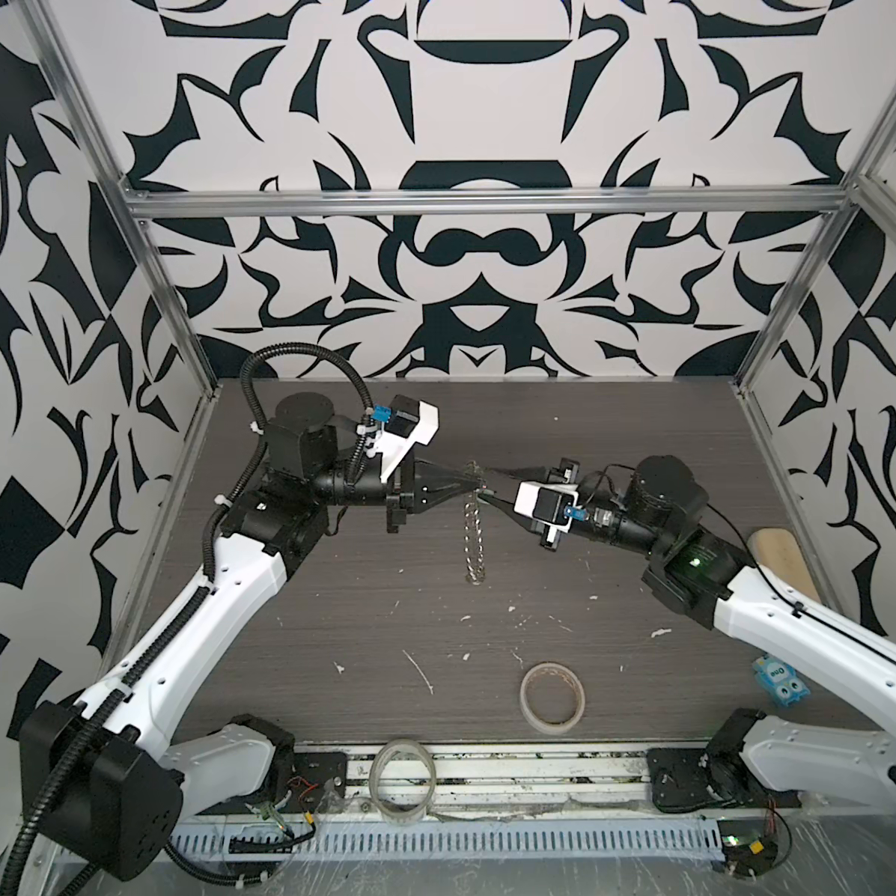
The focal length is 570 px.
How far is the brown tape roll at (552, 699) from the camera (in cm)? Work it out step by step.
Opposite edges: (518, 699), (585, 699)
Physical size ≈ 10.0 cm
Size in the image = 585 - 518 = 67 px
Distance from the camera = focal length · physical size / size in the image = 570 · 10.0 / 67 = 85.1 cm
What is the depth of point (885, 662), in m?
0.454
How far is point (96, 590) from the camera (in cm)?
90.3
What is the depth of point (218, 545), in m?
0.518
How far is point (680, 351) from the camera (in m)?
1.217
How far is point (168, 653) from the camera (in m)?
0.441
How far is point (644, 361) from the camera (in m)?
1.244
